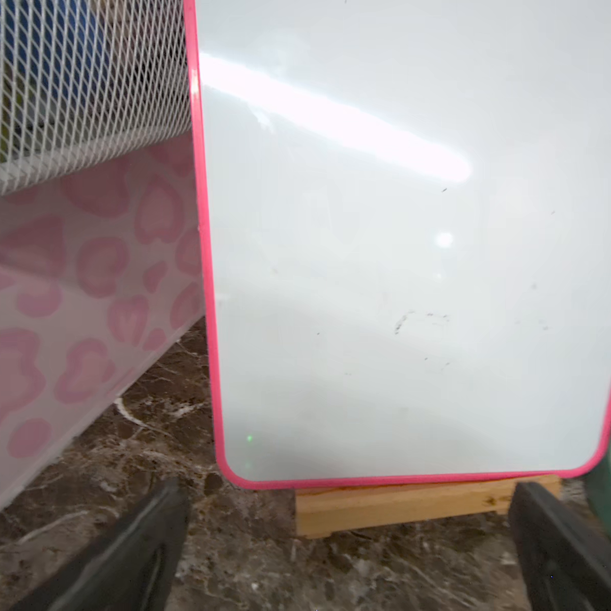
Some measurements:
In the camera picture, the jaws need to travel toward the wooden stand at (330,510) by going down.
The gripper's remaining advance to be level with the wooden stand is seventy-eight millimetres.
Laterally, the wooden stand lies away from the gripper tips by eleven millimetres left.
